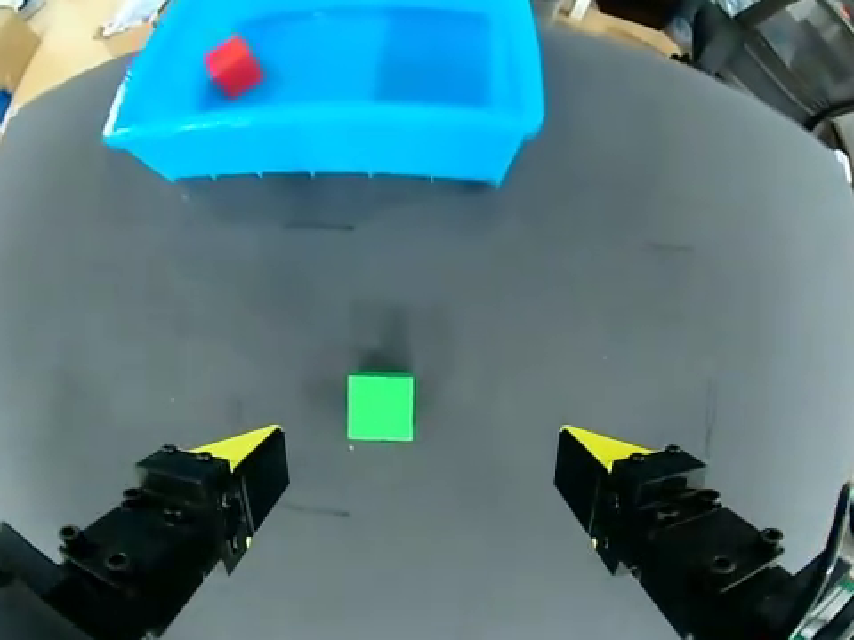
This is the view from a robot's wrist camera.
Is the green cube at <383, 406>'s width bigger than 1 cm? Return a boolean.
True
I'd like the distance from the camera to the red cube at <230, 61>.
17.3 cm
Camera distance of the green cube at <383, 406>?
15.7 cm
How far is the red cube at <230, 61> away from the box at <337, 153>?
11.0 cm
